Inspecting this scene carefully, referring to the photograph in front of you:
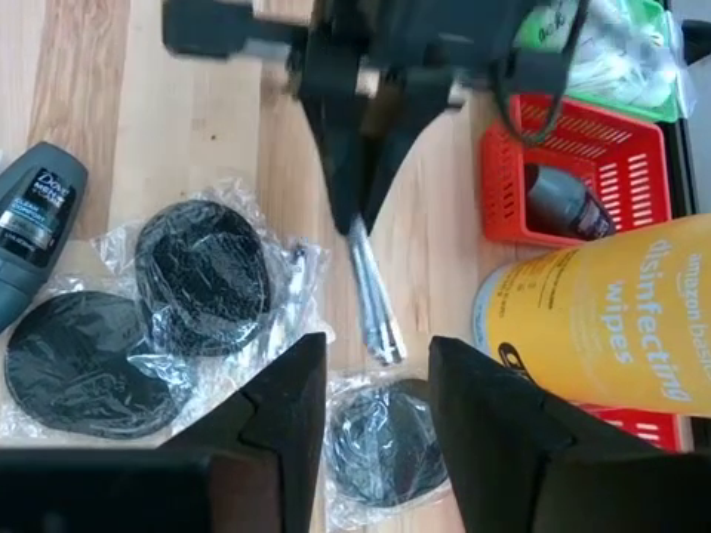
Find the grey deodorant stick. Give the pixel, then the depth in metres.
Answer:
(6, 243), 0.219 metres

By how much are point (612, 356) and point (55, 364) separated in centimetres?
29.4

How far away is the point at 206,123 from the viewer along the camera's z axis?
1.017 ft

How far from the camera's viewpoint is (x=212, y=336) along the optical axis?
0.884 feet

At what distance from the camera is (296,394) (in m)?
0.073

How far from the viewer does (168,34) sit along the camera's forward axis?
17.3cm

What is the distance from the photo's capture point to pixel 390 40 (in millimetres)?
191

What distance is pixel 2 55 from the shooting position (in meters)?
0.267

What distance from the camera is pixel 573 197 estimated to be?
37.4 centimetres

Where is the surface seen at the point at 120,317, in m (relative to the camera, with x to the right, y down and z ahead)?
(-0.131, 0.029, 0.262)

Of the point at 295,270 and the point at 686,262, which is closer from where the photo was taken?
the point at 686,262

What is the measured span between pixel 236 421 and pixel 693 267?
235mm

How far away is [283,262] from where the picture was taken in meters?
0.310

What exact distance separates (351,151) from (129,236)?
0.146 meters

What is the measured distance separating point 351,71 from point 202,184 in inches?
5.52

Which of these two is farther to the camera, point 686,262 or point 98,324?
point 98,324

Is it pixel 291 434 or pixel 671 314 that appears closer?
pixel 291 434

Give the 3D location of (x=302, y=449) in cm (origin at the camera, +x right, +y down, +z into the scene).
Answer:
(-0.8, 2.8, 7.3)

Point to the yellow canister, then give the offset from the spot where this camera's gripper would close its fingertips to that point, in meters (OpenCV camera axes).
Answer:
(630, 320), offset (0.132, 0.008, 0.137)
